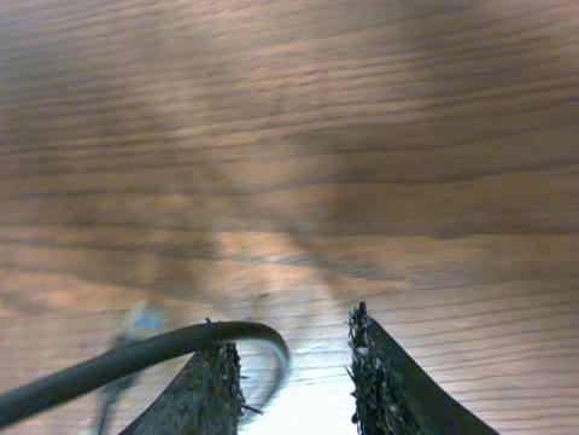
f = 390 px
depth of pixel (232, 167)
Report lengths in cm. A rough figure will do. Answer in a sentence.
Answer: Looking through the camera, pixel (232, 167) is about 20 centimeters away.
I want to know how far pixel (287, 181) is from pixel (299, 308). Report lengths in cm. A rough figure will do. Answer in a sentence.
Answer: Pixel (287, 181) and pixel (299, 308) sit about 6 centimeters from each other.
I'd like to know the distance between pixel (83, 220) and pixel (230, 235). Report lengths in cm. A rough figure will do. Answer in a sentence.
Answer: A straight line from pixel (83, 220) to pixel (230, 235) would be 8 centimeters long.
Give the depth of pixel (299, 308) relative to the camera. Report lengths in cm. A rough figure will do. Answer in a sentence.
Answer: In this image, the depth of pixel (299, 308) is roughly 18 centimeters.
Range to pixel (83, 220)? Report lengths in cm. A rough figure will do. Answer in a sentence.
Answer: From the lens, pixel (83, 220) is about 20 centimeters away.
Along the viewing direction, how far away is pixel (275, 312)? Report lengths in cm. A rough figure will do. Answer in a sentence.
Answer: Measured from the camera, pixel (275, 312) is 18 centimeters away.
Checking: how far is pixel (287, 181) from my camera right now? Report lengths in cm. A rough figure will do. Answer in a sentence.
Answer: The camera is separated from pixel (287, 181) by 19 centimeters.
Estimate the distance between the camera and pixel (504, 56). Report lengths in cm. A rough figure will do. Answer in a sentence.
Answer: The image puts pixel (504, 56) at a depth of 19 centimeters.
